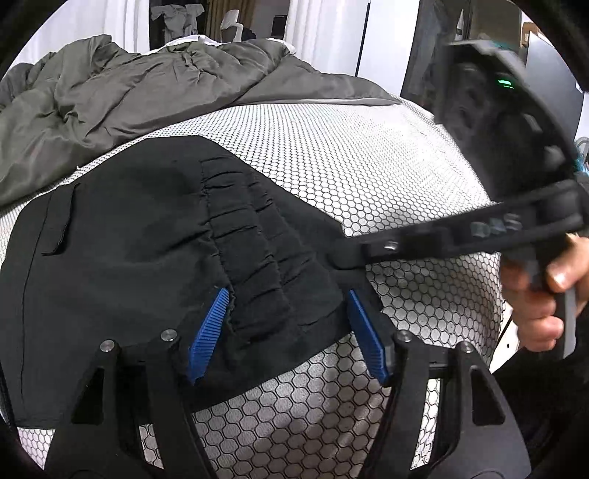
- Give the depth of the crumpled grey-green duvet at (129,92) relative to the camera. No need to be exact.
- Depth: 314 mm.
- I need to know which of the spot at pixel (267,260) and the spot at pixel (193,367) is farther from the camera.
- The spot at pixel (267,260) is the farther one.
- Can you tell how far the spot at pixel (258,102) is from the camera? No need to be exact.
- Looks like 459 mm.
